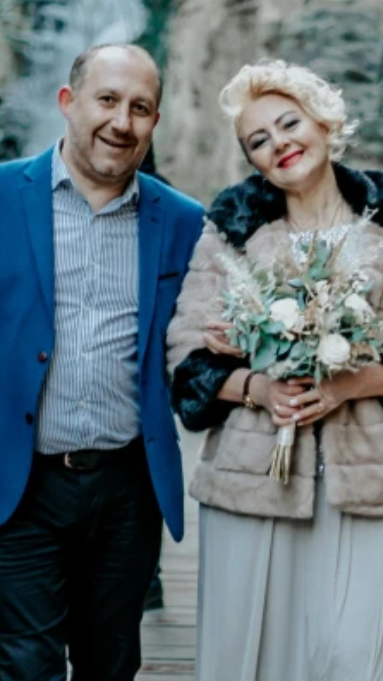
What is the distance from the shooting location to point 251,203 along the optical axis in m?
3.12

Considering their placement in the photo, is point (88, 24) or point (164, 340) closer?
point (164, 340)

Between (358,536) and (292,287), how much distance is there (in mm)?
593

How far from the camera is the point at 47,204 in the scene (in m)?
3.09

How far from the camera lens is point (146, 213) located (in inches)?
125

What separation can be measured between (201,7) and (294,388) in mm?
10945

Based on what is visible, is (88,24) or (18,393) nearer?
(18,393)

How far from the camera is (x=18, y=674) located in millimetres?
2983

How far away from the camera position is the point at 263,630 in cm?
302

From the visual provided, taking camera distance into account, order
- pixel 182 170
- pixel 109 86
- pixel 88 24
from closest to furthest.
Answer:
pixel 109 86
pixel 182 170
pixel 88 24

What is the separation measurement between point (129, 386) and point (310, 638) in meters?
0.70

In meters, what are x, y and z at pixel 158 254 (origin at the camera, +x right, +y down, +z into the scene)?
(-0.08, -0.20, 3.16)

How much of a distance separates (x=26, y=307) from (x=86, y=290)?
0.15m

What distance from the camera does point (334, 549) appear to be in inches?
118

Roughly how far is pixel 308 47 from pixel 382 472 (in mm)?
9429

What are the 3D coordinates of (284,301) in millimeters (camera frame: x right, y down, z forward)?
(195, -83, 2811)

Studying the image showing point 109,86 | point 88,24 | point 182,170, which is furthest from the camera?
point 88,24

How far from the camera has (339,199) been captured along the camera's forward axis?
317cm

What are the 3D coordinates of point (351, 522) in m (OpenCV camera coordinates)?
(0.36, 0.41, 3.00)

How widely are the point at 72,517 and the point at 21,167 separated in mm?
822

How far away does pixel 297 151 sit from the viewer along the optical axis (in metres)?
3.04

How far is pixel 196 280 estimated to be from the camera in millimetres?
3143
